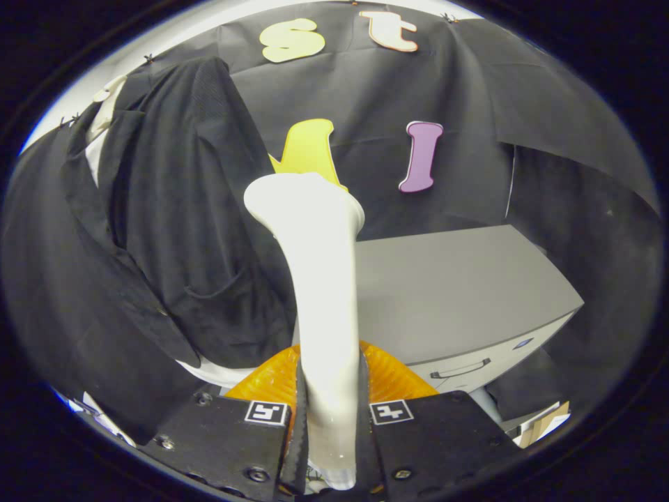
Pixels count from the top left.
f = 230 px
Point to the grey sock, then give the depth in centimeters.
No grey sock in view, so I can't say.
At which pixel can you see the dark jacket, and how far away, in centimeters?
(175, 231), 24.8 centimetres
